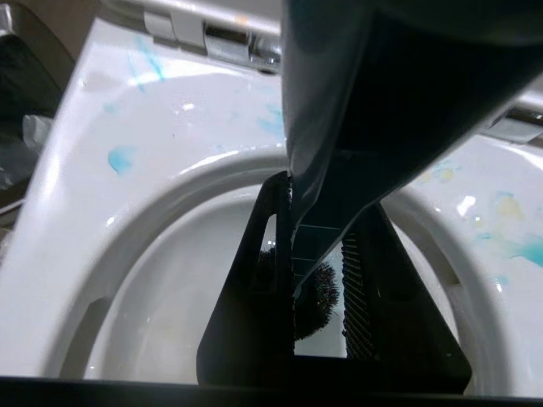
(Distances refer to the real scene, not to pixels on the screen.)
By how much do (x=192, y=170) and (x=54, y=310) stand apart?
12.0 centimetres

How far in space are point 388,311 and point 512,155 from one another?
22.7 centimetres

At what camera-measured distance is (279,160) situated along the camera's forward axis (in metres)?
0.26

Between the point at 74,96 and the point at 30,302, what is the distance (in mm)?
138

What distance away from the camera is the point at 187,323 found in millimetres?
353

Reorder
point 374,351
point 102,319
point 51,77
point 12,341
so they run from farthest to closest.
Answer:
point 51,77 > point 102,319 > point 12,341 > point 374,351

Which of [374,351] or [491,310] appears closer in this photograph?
[374,351]

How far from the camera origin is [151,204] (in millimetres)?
243

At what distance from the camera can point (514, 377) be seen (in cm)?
22.2

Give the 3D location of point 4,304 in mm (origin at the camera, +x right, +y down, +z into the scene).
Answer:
(-163, 62, 223)

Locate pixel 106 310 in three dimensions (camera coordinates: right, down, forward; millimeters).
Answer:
(-128, 83, 284)

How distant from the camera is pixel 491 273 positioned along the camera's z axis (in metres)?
0.23

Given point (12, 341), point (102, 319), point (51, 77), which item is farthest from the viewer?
point (51, 77)

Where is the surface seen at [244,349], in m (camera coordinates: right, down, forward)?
(-0.005, 0.029, 0.072)

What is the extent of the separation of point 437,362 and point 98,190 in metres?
0.23

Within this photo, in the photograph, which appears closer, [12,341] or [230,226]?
[12,341]

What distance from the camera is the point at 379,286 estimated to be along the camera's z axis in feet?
0.27

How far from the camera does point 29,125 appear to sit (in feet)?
1.67

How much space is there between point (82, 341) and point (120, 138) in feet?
0.48

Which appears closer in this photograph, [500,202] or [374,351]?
[374,351]

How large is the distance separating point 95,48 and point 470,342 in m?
0.34

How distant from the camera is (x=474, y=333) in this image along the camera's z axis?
256 mm

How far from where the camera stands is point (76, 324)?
243 mm
